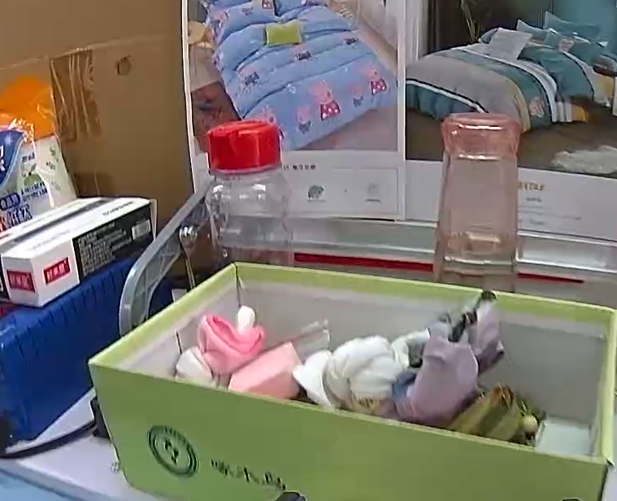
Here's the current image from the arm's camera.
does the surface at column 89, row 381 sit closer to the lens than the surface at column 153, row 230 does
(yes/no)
yes
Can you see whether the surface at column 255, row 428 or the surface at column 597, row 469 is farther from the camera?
The more distant is the surface at column 255, row 428.
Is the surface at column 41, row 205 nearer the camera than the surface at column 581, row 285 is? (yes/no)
no
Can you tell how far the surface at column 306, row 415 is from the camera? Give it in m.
The depth is 0.269 meters.
